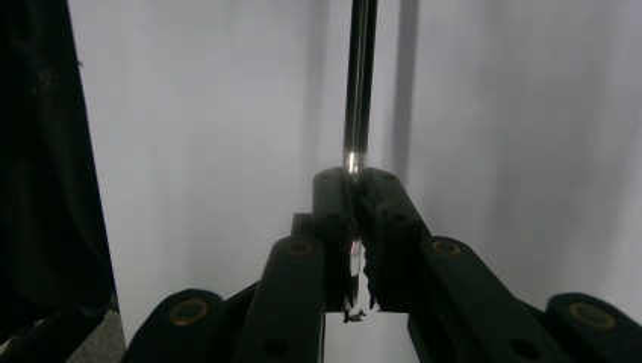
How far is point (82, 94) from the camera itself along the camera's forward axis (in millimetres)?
187

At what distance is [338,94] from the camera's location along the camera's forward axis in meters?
0.15

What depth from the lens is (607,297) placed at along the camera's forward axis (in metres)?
0.15

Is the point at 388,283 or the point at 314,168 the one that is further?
the point at 314,168

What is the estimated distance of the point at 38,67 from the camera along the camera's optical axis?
7.38 inches

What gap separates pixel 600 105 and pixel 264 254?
0.555 ft

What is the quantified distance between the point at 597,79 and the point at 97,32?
22.8 cm

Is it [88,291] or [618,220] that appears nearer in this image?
[618,220]

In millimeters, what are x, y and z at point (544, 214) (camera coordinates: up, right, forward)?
(-15, 103, 151)

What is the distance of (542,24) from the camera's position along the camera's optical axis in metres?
0.13

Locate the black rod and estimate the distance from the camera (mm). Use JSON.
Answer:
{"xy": [358, 83], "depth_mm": 82}

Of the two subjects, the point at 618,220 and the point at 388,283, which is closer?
the point at 388,283

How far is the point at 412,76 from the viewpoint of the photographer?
145 mm

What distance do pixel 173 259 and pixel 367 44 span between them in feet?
0.53

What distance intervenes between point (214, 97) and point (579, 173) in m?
0.17

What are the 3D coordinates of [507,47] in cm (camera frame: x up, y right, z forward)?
(5.6, 7.9, 13.7)

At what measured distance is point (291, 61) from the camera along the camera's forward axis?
0.497ft

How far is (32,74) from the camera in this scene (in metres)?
0.19
